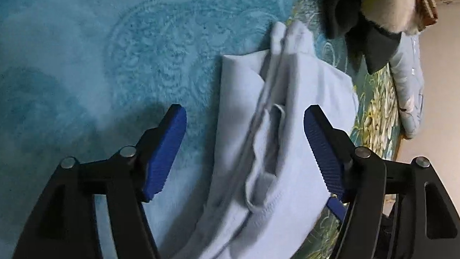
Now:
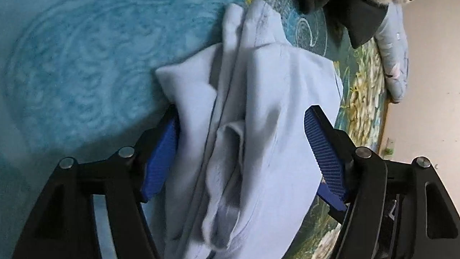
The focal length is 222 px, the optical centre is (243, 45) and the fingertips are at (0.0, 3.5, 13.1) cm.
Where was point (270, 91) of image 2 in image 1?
[304, 87]
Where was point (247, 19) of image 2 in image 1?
[288, 34]
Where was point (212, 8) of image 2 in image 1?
[264, 23]
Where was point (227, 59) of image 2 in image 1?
[274, 60]
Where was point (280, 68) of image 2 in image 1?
[311, 72]
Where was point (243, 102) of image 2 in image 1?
[285, 91]
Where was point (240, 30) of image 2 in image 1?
[283, 41]
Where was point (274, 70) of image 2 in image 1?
[306, 72]
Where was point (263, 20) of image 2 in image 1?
[300, 35]
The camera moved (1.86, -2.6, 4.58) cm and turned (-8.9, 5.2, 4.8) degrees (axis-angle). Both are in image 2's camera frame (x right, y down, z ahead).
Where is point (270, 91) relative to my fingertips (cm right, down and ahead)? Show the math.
In image 1: (304, 87)
Lens distortion: small
With the camera's turn undone = (304, 87) rotated by (8.9, -5.2, -4.8) degrees = (284, 47)
Disparity in y = 47 - 91 = -44 px
Pixels from centre = 47 - 45 = 2 px
Depth = (focal length · move down - pixels from centre · move ahead) / disparity = (222 · (-2.6) - 2 · 4.58) / (-44) = (-577.2 - 9.16) / (-44) = -586.36 / (-44) = 13.3 cm
Right of the camera = (x - centre x) · depth / focal length = (270 - 243) · 13.3 / 222 = 1.6 cm
Down from the camera = (y - centre y) · depth / focal length = (91 - 45) · 13.3 / 222 = 2.8 cm
Offset = (right, down, depth) - fingertips = (1.6, 2.8, 13.3) - (0.0, 3.5, 13.1) = (1.6, -0.7, 0.2) cm
Between the fingers? yes
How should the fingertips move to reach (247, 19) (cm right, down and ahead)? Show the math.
In image 1: (288, 34)
Lens distortion: small
With the camera's turn undone = (288, 34) rotated by (8.9, -5.2, -4.8) degrees = (266, -4)
Disparity in y = -4 - 19 = -23 px
Pixels from centre = -4 - 45 = -49 px
Depth = (focal length · move down - pixels from centre · move ahead) / disparity = (222 · (-2.6) - (-49) · 4.58) / (-23) = (-577.2 - (-224.42)) / (-23) = -352.78 / (-23) = 15.3 cm
Right of the camera = (x - centre x) · depth / focal length = (247 - 243) · 15.3 / 222 = 0.3 cm
Down from the camera = (y - centre y) · depth / focal length = (19 - 45) · 15.3 / 222 = -1.8 cm
Offset = (right, down, depth) - fingertips = (0.3, -1.8, 15.3) - (0.0, 3.5, 13.1) = (0.3, -5.3, 2.2) cm
Between the fingers? no
